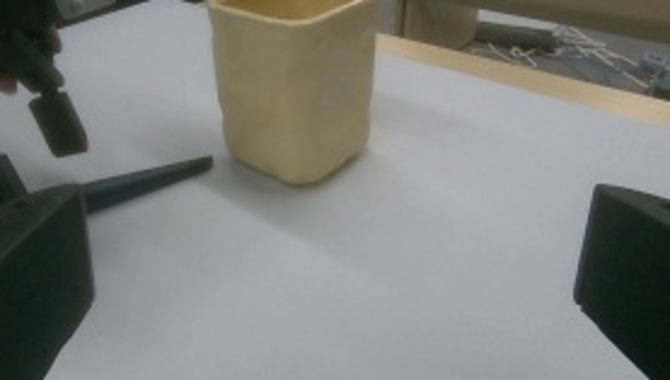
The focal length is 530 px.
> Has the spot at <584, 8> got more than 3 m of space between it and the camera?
No.
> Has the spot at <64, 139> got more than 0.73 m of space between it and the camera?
No.
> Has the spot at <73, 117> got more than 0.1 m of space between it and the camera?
Yes.
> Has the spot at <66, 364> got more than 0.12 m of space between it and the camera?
Yes.
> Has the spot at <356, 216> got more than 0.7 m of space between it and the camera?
No.
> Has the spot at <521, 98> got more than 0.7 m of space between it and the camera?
No.
